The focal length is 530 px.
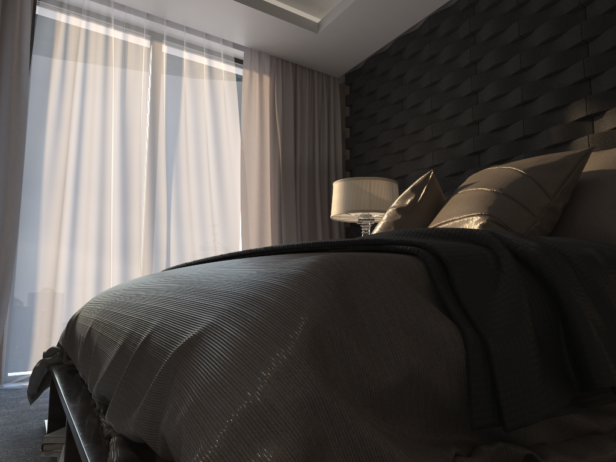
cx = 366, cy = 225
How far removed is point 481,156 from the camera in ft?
10.9

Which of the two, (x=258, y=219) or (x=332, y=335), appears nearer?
(x=332, y=335)

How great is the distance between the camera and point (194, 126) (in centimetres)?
395

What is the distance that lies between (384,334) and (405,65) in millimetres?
3681

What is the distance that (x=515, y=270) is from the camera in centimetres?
75

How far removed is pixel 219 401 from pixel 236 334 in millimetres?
93

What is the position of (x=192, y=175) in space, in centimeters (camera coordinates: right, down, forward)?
(-128, -37, 391)

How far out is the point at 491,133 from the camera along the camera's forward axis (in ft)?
10.6

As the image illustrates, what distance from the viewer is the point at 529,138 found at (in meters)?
3.01

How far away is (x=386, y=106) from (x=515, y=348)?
3688mm

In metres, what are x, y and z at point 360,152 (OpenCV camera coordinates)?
(-0.05, -0.62, 4.49)

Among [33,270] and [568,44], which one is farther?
[33,270]

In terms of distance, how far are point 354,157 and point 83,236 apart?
221 centimetres

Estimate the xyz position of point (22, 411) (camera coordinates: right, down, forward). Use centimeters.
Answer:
(-156, 84, 240)

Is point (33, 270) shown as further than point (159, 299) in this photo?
Yes

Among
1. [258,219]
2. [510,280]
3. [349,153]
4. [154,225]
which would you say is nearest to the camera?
[510,280]

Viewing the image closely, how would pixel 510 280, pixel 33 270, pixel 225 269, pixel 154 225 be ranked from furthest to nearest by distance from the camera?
pixel 154 225 > pixel 33 270 > pixel 225 269 > pixel 510 280

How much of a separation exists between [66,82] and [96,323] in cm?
267

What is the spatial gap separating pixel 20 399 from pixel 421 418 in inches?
110

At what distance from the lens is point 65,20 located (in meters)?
3.43

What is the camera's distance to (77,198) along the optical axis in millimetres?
3349

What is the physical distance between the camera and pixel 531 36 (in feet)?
9.96

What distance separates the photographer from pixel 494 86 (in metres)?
3.20
